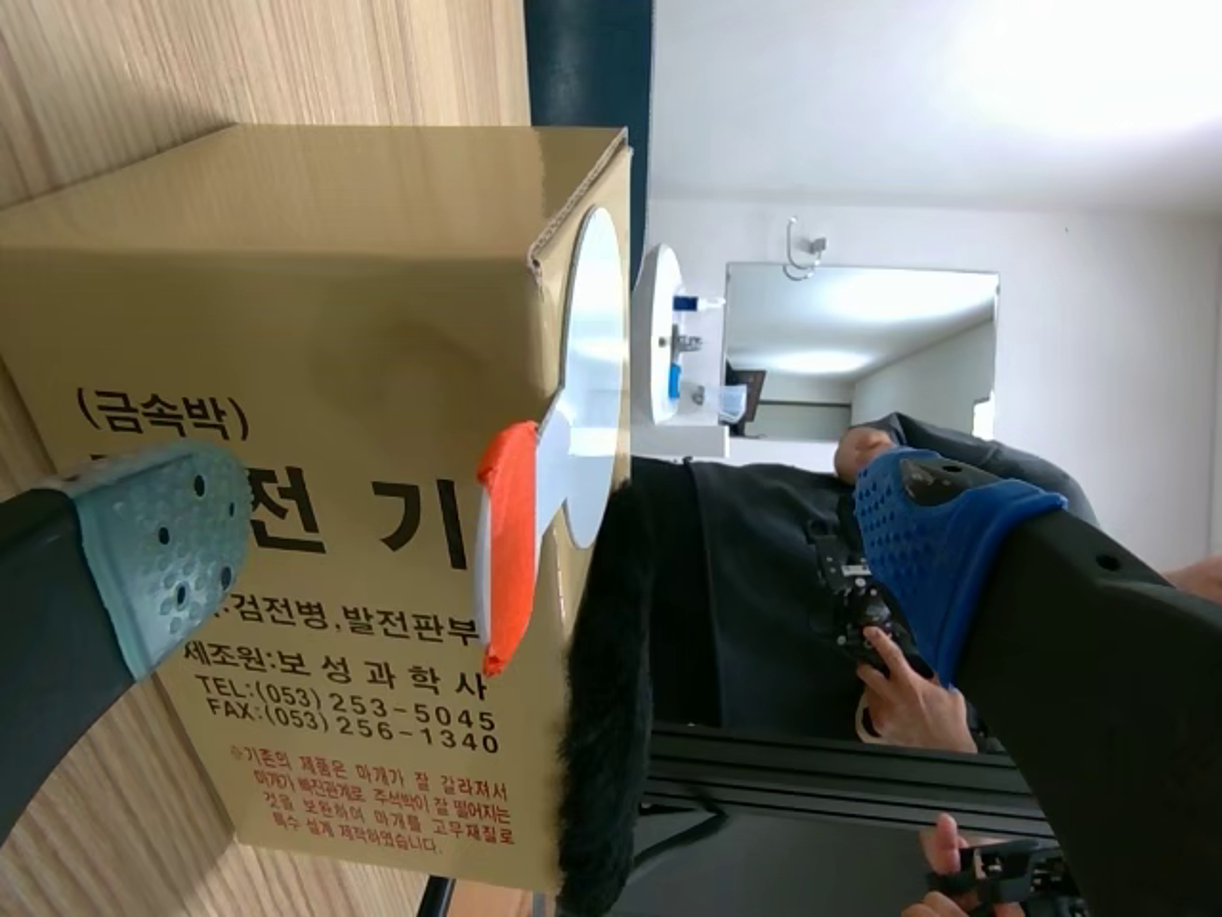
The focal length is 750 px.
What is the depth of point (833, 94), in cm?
195.4
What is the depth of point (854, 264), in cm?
257.6
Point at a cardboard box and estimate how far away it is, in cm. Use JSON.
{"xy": [325, 300], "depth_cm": 10.9}
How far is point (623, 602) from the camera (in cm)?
16.7
